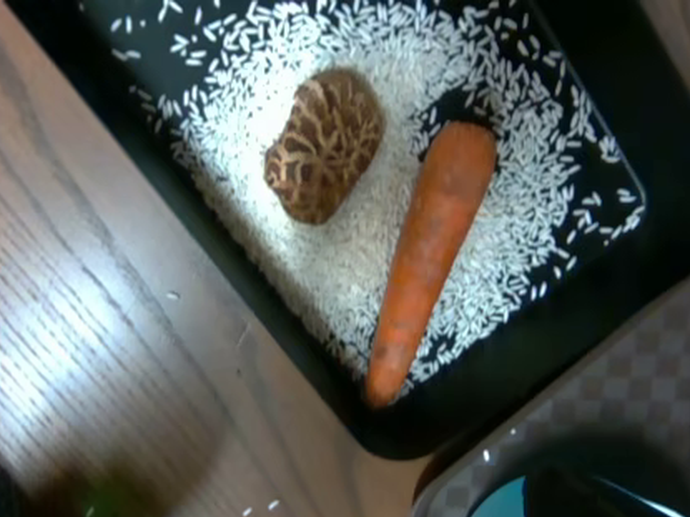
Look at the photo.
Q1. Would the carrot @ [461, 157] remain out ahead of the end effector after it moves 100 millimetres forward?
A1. yep

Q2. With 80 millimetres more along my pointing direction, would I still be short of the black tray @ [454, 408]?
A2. yep

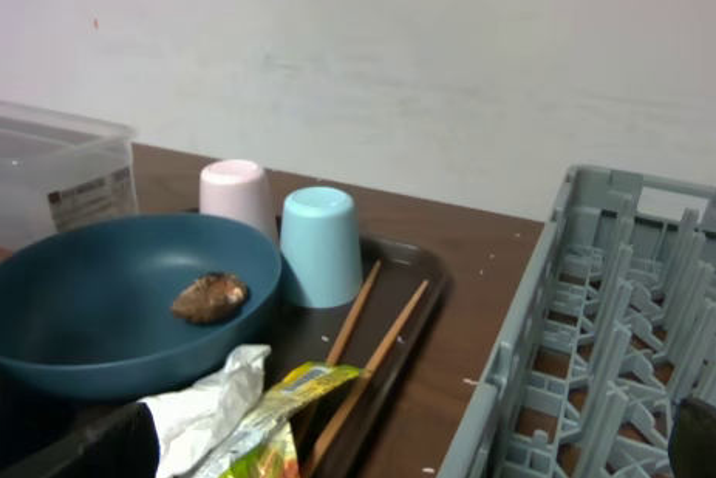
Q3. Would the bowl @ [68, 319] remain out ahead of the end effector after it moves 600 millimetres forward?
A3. nope

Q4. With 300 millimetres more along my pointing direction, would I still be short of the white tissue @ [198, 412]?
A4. nope

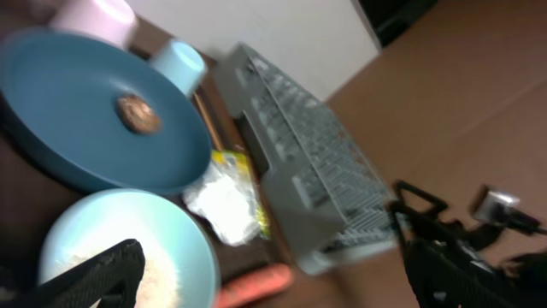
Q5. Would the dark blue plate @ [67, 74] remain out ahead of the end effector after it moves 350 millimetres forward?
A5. nope

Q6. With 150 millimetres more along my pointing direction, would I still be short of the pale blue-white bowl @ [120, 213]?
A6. nope

